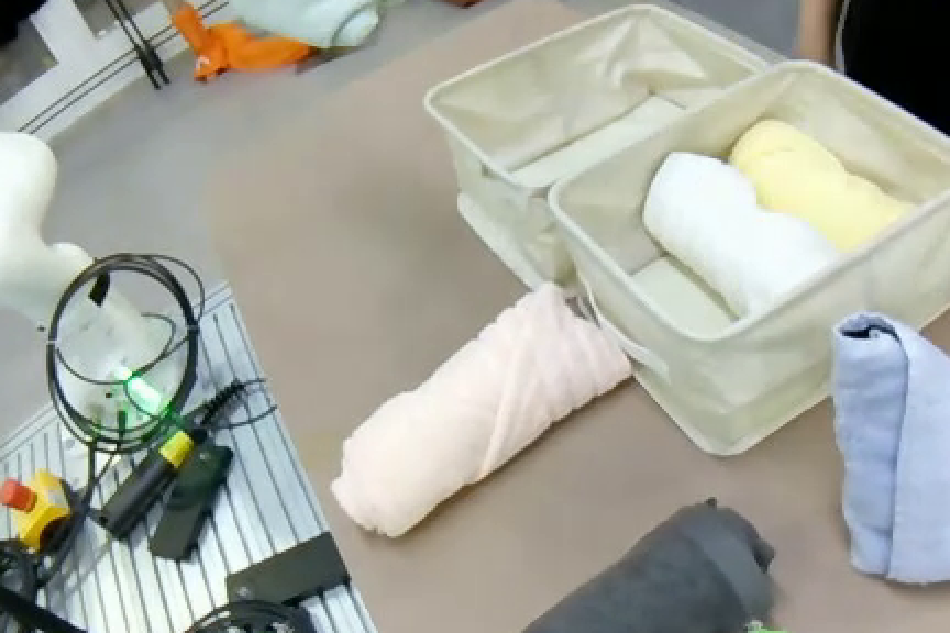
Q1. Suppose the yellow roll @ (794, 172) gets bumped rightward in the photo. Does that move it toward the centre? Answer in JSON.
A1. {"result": "no"}

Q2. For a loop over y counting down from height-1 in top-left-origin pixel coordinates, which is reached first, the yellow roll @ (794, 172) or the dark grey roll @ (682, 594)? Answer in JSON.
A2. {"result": "the dark grey roll"}

